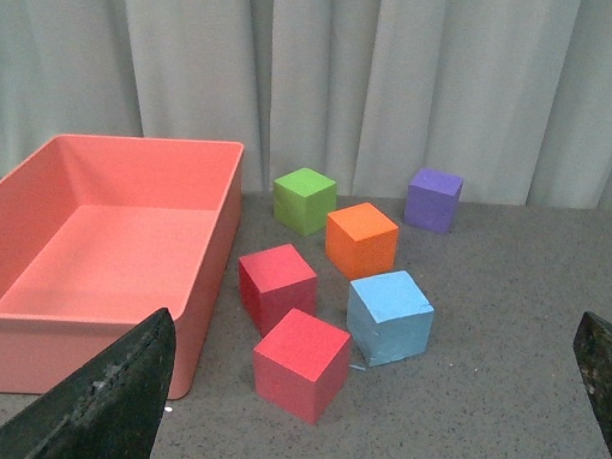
Along the camera's viewing axis, point x=394, y=349 is 44.2 cm out.
The direct distance between point x=339, y=424 and point x=327, y=198 works out to 31.1 cm.
As for point x=484, y=335 and point x=327, y=198, the farther away is point x=327, y=198.
Point x=339, y=424 sits 39.5 cm from the camera.
The image puts point x=348, y=267 at a depth of 55.3 cm.
From the viewpoint of this photo, point x=364, y=49 is 63.4 cm away.
In camera coordinates, point x=468, y=9 has a depth of 59.2 cm.
Between point x=348, y=267 and point x=484, y=335, the distance is 16.5 cm.
